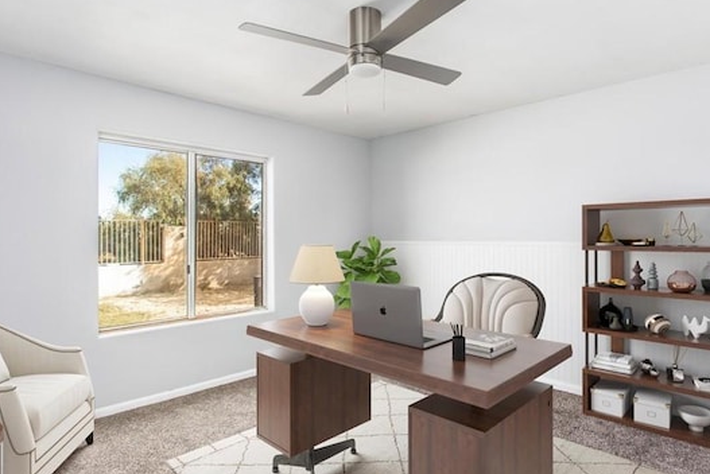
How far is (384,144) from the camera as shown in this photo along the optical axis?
16.7 ft

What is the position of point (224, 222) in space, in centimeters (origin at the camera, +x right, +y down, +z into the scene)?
(-124, -13, 398)

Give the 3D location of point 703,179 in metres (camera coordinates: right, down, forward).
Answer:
(2.45, -0.40, 2.96)

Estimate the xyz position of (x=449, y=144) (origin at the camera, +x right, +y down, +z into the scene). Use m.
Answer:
(0.99, -0.97, 4.45)

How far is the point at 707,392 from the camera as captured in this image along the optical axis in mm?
2660

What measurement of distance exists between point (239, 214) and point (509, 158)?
104 inches

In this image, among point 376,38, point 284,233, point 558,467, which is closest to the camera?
point 376,38

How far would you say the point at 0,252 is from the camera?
8.94 ft

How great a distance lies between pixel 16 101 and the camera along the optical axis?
9.21 ft

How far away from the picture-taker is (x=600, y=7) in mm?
2249

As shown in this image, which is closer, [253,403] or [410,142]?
[253,403]

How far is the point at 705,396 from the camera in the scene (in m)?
2.66

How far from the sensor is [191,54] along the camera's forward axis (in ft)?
9.13

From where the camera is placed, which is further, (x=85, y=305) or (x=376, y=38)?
(x=85, y=305)

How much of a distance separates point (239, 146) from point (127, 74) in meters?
1.09

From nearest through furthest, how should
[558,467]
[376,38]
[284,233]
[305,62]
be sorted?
[376,38]
[558,467]
[305,62]
[284,233]

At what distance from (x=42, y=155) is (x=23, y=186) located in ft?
0.81

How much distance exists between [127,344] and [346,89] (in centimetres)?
268

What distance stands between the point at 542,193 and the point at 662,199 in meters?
0.89

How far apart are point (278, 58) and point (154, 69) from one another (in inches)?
36.5

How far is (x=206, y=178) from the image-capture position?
12.7ft

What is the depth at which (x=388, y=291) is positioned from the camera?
6.13ft

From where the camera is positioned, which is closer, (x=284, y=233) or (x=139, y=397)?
(x=139, y=397)
